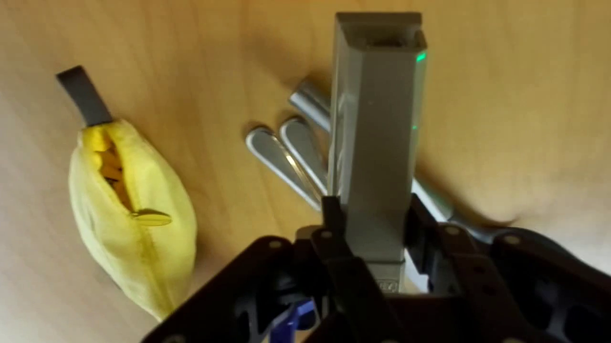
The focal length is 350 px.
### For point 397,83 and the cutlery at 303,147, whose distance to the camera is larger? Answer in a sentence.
In this photo, of point 397,83 and the cutlery at 303,147, the more distant one is the cutlery at 303,147.

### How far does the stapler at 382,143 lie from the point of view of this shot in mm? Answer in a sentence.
Measured from the camera, the stapler at 382,143 is 139 millimetres away.

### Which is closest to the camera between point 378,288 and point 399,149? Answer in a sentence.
Of the two, point 378,288 and point 399,149, the one nearest the camera is point 378,288.

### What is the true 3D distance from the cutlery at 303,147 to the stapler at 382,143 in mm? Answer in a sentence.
The cutlery at 303,147 and the stapler at 382,143 are 144 millimetres apart.

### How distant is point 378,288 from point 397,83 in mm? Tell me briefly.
distance from point 397,83 to point 378,288 is roughly 77 millimetres

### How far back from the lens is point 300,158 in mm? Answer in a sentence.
From where the picture was taken, point 300,158 is about 283 millimetres away.

